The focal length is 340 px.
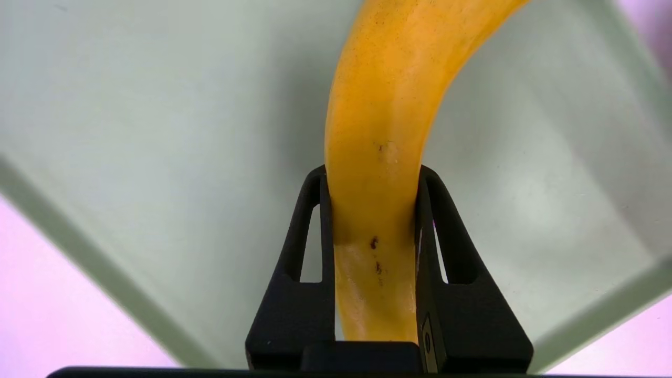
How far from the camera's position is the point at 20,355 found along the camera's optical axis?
20.6cm

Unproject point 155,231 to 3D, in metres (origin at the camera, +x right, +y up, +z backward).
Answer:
(-0.099, -0.022, -0.183)

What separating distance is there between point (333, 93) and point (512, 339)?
77 mm

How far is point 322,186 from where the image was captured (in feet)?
0.366

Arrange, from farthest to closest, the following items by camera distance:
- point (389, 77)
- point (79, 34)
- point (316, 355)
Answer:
1. point (79, 34)
2. point (389, 77)
3. point (316, 355)

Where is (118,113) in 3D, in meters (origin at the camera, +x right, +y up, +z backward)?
(-0.112, 0.040, -0.171)

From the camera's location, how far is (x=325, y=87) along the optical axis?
165 mm

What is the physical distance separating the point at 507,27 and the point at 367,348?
15.8 centimetres

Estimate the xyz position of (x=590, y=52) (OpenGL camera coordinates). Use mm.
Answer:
(117, 64, -156)

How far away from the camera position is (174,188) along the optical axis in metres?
0.178

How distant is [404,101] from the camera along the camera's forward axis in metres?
0.095

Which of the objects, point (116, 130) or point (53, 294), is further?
point (53, 294)

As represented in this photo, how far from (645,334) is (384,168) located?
7.72 inches

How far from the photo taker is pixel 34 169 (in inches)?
7.07

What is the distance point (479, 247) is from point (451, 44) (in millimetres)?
116

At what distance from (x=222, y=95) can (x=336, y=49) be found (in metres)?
0.060

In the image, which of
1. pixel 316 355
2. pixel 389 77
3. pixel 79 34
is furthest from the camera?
pixel 79 34

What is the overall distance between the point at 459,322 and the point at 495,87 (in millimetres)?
128

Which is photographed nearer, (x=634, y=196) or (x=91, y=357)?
(x=634, y=196)

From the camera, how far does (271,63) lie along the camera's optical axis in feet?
0.536

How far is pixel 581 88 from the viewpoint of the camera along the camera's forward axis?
159 millimetres

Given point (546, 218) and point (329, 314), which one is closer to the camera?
point (329, 314)

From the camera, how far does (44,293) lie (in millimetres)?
197
